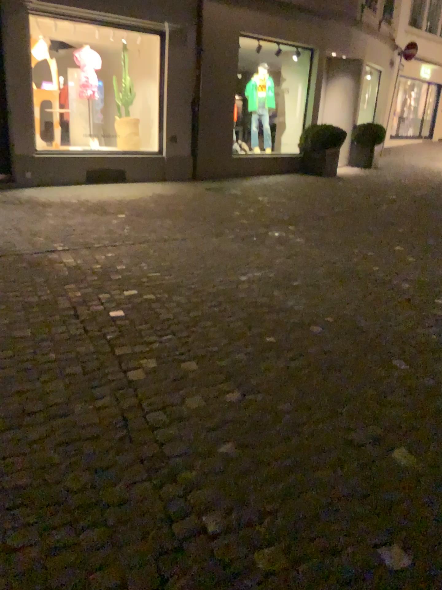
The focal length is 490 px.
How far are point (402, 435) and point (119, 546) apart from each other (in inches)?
52.4

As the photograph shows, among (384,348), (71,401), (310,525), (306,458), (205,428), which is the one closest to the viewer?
(310,525)

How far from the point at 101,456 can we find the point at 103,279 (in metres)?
2.15

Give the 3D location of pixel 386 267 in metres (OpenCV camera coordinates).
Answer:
(1.58, -0.20, 4.65)

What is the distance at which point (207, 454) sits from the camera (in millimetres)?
2027

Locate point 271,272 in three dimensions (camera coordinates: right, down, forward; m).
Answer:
(0.45, -0.14, 4.29)

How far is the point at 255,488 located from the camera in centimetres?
186

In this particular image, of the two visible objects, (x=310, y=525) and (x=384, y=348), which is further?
(x=384, y=348)

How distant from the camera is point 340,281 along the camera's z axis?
418 cm

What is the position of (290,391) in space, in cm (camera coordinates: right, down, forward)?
(36, 53, 251)

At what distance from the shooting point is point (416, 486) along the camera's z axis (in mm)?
1934

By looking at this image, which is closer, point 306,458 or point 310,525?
point 310,525

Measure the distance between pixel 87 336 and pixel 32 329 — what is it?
0.36 meters

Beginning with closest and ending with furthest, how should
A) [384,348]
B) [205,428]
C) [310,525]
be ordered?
[310,525], [205,428], [384,348]

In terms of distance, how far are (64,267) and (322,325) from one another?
7.37 ft

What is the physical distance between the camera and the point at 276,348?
2.95 metres

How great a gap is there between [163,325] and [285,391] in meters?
1.00

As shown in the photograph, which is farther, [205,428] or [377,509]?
[205,428]

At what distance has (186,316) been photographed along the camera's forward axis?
331 centimetres

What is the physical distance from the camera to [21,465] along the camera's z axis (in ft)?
6.23

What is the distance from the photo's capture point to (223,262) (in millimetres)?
4469

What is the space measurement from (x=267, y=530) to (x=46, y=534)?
2.42ft

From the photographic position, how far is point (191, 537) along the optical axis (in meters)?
1.64
